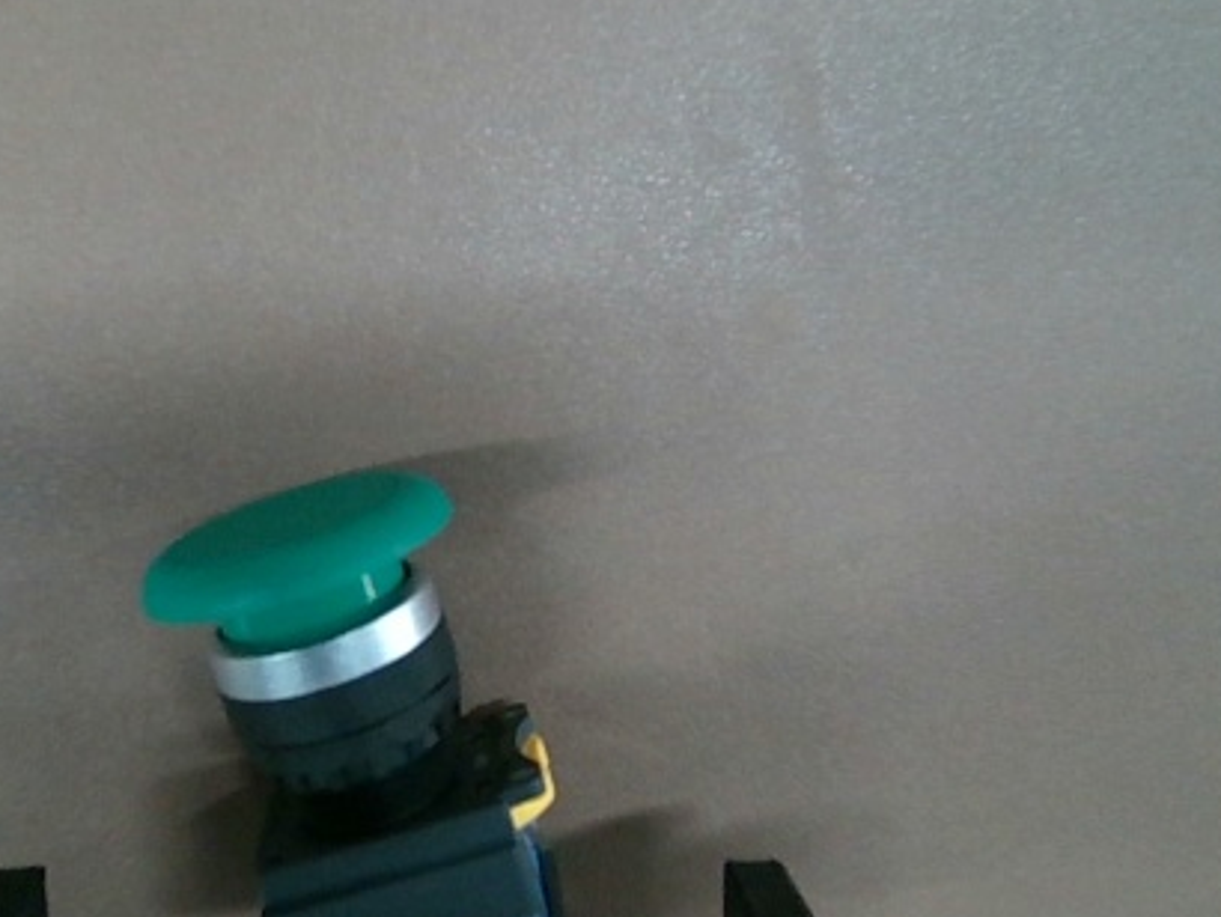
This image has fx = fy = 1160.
Operator: Actual length of the green-capped button, please.
Robot: That's around 0.037 m.
